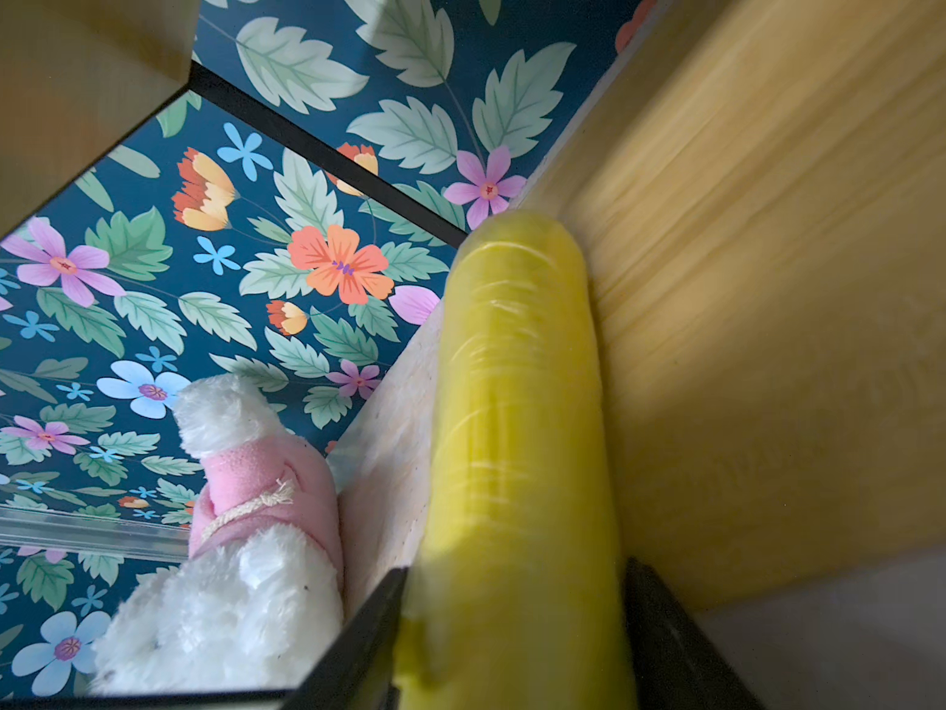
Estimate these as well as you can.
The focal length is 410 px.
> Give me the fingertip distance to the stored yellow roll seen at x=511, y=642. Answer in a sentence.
It's 2.1cm.
